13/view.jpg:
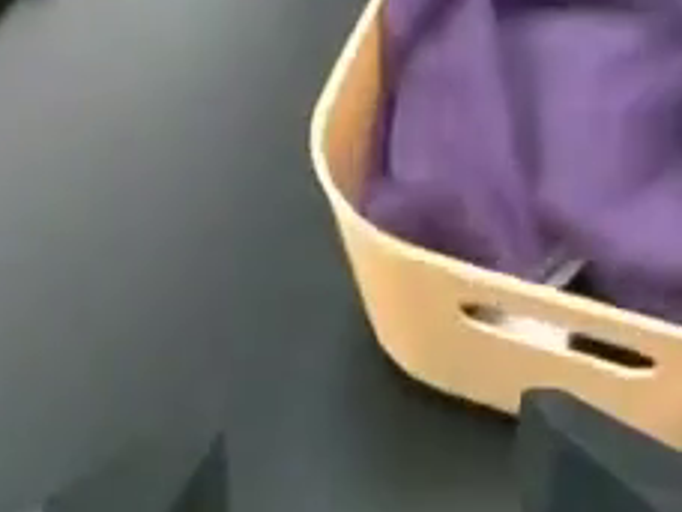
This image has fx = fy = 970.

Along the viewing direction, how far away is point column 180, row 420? 0.398 m
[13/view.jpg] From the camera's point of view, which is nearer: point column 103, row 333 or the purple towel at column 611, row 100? The purple towel at column 611, row 100
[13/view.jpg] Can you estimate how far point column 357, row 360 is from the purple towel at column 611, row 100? 0.154 m
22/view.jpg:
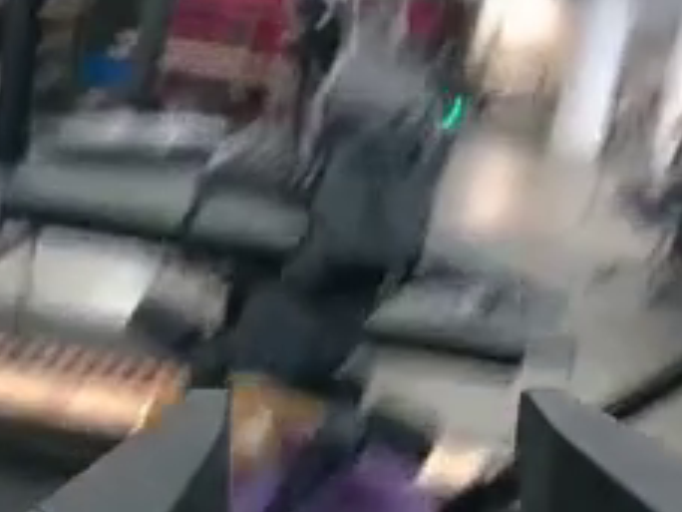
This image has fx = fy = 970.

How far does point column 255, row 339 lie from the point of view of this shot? 0.529 m
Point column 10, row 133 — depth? 1.223 m
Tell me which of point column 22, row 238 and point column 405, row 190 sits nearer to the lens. Point column 405, row 190
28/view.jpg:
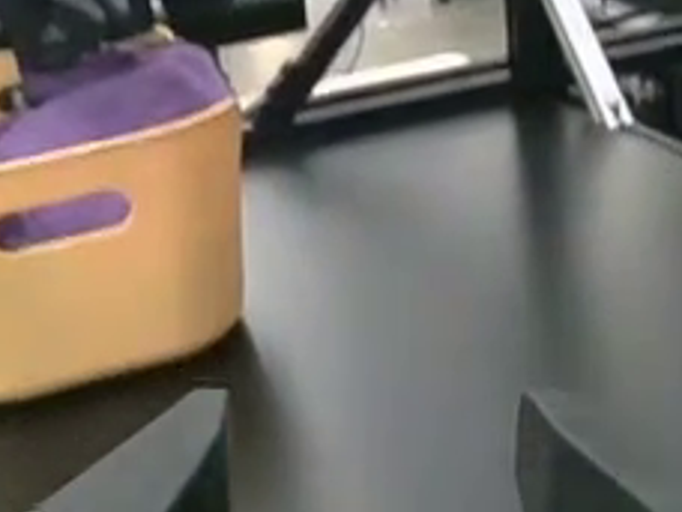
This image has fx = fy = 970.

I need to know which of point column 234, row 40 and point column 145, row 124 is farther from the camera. Point column 234, row 40
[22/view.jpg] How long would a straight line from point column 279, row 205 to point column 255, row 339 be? 0.732 m
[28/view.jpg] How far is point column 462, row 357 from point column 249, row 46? 0.780 m
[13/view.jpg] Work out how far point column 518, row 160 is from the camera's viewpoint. 0.335 m
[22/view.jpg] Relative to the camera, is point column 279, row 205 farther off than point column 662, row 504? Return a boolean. True
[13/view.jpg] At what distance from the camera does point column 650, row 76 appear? 0.326 m
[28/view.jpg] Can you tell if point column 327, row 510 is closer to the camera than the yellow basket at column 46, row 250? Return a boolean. True
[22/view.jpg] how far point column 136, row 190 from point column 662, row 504 1.225 m
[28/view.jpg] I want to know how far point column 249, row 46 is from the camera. 1.149 m
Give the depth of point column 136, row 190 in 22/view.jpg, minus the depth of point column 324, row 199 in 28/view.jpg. 0.610 m
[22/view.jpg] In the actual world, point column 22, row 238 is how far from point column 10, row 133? 0.135 m
